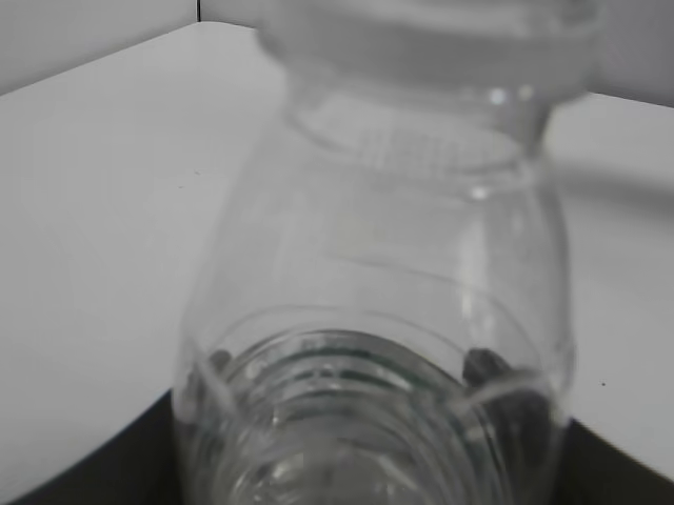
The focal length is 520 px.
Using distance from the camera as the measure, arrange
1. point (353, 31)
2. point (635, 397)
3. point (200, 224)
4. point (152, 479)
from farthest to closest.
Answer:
1. point (353, 31)
2. point (200, 224)
3. point (635, 397)
4. point (152, 479)

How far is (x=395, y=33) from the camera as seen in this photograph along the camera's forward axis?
44.5cm

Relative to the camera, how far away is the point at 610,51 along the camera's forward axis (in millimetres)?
501

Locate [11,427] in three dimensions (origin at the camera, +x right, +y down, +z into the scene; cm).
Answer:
(-10.9, 6.3, 17.2)

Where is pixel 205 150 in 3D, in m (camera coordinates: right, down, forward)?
(-0.089, -0.058, 0.344)

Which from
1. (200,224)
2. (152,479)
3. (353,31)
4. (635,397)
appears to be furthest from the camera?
(353,31)

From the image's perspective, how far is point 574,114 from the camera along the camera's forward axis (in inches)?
17.82

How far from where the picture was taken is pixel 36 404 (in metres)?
0.181

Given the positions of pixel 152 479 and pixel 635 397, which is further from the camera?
pixel 635 397

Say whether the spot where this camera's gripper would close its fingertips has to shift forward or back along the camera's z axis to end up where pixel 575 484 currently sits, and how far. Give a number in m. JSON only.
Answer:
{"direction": "back", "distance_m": 0.051}

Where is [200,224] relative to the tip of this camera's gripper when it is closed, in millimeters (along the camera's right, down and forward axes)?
(-78, -40, 160)

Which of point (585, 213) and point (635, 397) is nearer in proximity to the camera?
point (635, 397)

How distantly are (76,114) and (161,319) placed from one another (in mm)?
205

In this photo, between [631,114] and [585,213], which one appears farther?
[631,114]

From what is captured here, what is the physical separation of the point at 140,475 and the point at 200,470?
0.080 ft

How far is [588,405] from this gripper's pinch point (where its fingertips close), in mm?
124

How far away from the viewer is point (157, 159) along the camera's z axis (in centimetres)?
32.5

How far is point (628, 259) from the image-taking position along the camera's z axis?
0.933 ft

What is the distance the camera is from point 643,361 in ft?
0.730

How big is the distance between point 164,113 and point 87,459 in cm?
33.7

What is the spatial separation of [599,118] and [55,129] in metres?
0.428

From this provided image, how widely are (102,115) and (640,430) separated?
0.356m

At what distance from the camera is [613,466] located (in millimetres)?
74

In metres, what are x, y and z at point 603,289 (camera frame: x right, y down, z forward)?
(0.131, 0.026, 0.259)

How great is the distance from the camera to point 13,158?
298mm

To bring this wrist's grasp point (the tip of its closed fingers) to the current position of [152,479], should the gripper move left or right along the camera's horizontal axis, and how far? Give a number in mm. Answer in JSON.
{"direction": "left", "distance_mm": 28}

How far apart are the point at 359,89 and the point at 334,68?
0.032m
